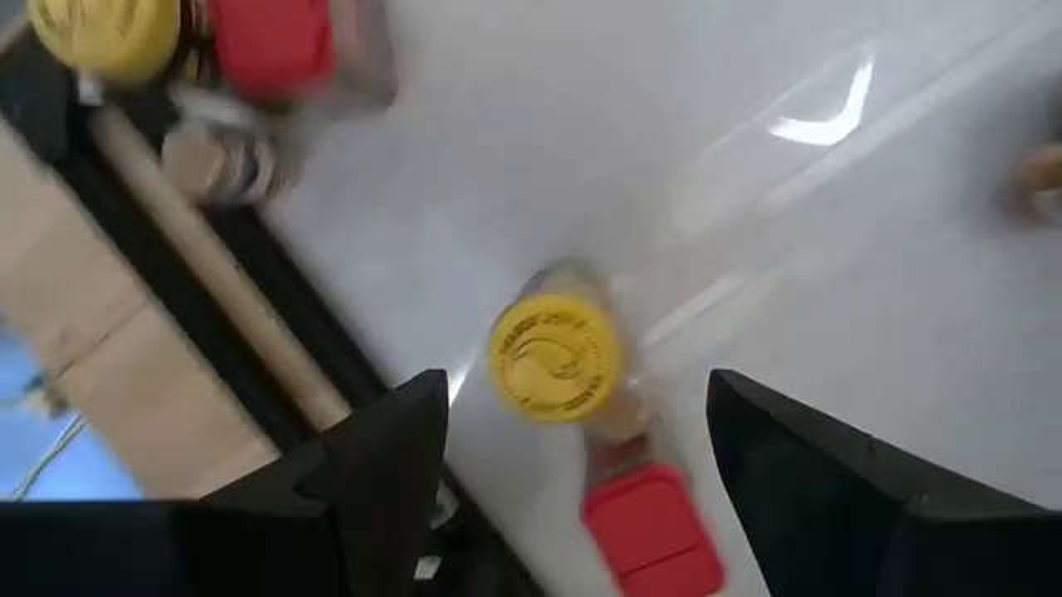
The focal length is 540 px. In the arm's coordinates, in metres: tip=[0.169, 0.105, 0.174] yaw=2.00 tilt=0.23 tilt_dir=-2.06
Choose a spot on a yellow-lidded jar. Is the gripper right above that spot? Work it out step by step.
Yellow-lidded jar: at (555, 359)
Going straight down, the gripper lands at: (595, 327)
Offset right in the picture ~ -0.013 m
Offset up in the picture ~ -0.012 m
Picture right, in the arm's axes = (cos(yaw), sin(yaw)) = (cos(2.00), sin(2.00)) = (-0.416, 0.909)
Picture up, in the arm's axes = (-sin(yaw), cos(yaw)) = (-0.909, -0.416)
Move = offset right * picture right + offset up * picture up = -0.013 * (-0.416, 0.909) + (-0.012) * (-0.909, -0.416) = (0.016, -0.007) m
New position = tip + move = (0.169, 0.105) + (0.016, -0.007) = (0.185, 0.098) m
Distance to move = sqrt(0.016**2 + (-0.007)**2) = 0.017 m
Lined up (within 0.02 m)? 0.017 < 0.02, so yes
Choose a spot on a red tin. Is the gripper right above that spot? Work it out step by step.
Red tin: at (654, 529)
Going straight down, the gripper lands at: (595, 327)
Offset right in the picture ~ 0.025 m
Offset up in the picture ~ -0.098 m
Picture right, in the arm's axes = (cos(yaw), sin(yaw)) = (cos(2.00), sin(2.00)) = (-0.416, 0.909)
Picture up, in the arm's axes = (-sin(yaw), cos(yaw)) = (-0.909, -0.416)
Move = offset right * picture right + offset up * picture up = 0.025 * (-0.416, 0.909) + (-0.098) * (-0.909, -0.416) = (0.079, 0.063) m
New position = tip + move = (0.169, 0.105) + (0.079, 0.063) = (0.248, 0.168) m
Distance to move = sqrt(0.079**2 + 0.063**2) = 0.101 m
Lined up (within 0.02 m)? 0.101 >= 0.02, so no
